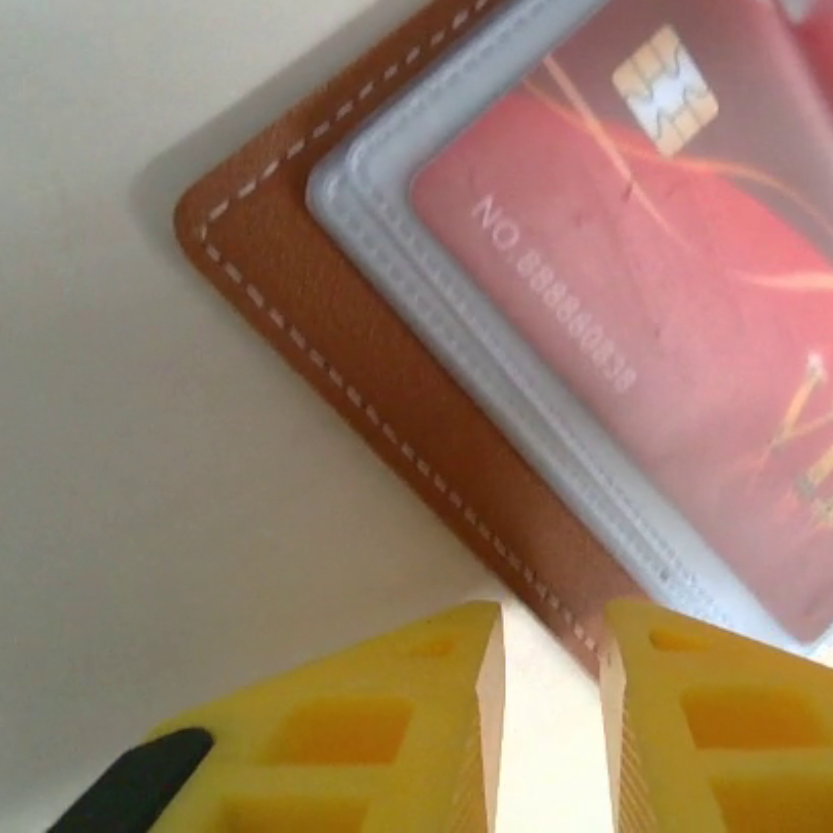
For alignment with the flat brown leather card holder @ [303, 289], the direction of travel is left.
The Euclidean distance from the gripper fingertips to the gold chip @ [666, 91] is 6.3 centimeters.
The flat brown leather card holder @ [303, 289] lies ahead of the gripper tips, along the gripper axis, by 0.8 centimeters.
